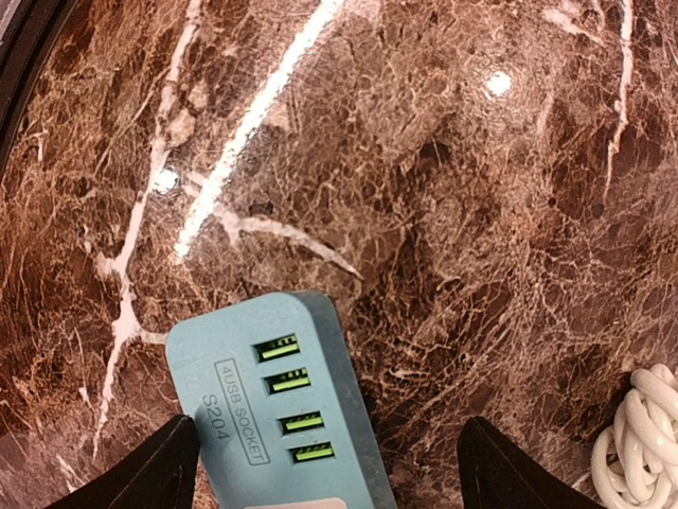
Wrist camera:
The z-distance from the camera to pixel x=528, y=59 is 10.2 cm.
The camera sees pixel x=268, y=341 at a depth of 9.3 cm.
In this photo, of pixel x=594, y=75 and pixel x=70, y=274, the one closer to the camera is pixel x=594, y=75.
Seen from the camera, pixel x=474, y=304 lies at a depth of 11.8 cm.
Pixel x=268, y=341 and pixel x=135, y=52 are 12.6 cm apart.
